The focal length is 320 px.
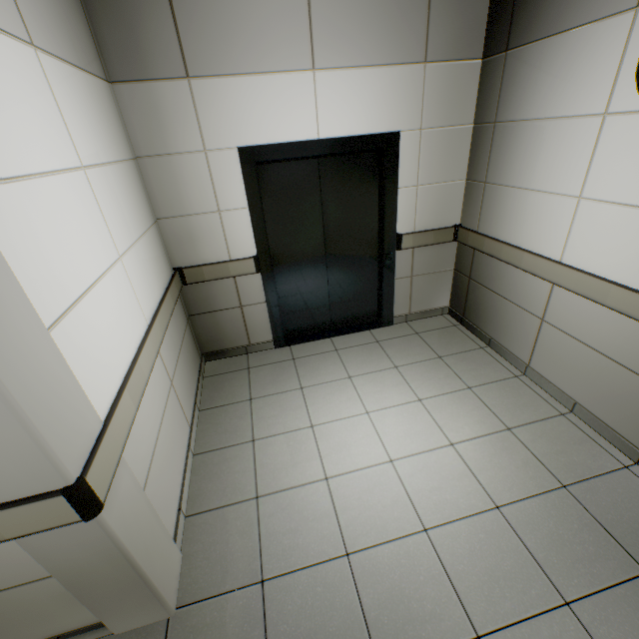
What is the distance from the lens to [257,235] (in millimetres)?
3119

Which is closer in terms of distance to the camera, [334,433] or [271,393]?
[334,433]

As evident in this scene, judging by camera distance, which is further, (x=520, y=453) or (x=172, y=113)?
(x=172, y=113)

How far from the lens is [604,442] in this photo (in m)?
2.37

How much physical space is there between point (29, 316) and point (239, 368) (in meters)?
2.51

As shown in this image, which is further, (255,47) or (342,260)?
(342,260)

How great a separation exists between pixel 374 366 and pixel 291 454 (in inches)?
50.9

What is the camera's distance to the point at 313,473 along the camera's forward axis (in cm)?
235

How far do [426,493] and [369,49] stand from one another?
11.4 ft

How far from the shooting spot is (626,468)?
7.18 feet

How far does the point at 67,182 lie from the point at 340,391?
249cm

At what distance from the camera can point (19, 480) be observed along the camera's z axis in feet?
3.51

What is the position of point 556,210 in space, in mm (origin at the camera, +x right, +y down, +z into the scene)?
(1816, -837, 2447)

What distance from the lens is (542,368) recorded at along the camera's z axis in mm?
2854

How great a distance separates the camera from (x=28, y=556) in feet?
4.21

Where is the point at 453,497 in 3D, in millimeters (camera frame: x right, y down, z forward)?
(889, 1180, 2115)

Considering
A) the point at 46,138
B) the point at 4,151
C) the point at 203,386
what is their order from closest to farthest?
1. the point at 4,151
2. the point at 46,138
3. the point at 203,386

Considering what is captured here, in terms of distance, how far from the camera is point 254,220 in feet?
10.00

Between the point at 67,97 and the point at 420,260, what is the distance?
326 cm

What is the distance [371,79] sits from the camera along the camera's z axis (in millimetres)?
2754

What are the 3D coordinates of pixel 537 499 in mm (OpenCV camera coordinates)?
(1407, 1162, 2061)

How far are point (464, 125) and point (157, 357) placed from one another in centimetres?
346

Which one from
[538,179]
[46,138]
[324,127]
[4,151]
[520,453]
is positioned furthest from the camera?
[324,127]
